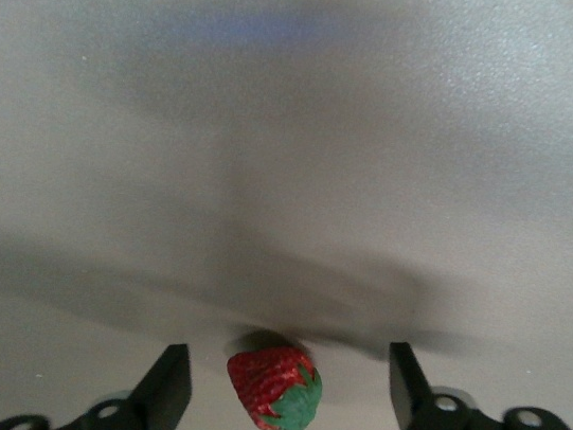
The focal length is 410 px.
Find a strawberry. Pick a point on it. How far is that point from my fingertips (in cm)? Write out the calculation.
Where the fingertips would meet: at (290, 358), depth ≈ 16.4 cm
Strawberry: at (275, 379), depth ≈ 14.9 cm
Ahead = object depth − fingertip depth = 14.9 − 16.4 = -1.5 cm
Right of the fingertips ≈ -0.4 cm
Down from the fingertips ≈ 0.2 cm
Straight-line distance = √(ahead² + right² + down²) = √((-1.5)² + (-0.4)² + 0.2²) = 1.6 cm
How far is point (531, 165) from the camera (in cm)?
13.0
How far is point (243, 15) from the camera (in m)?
0.122
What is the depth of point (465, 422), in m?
0.102
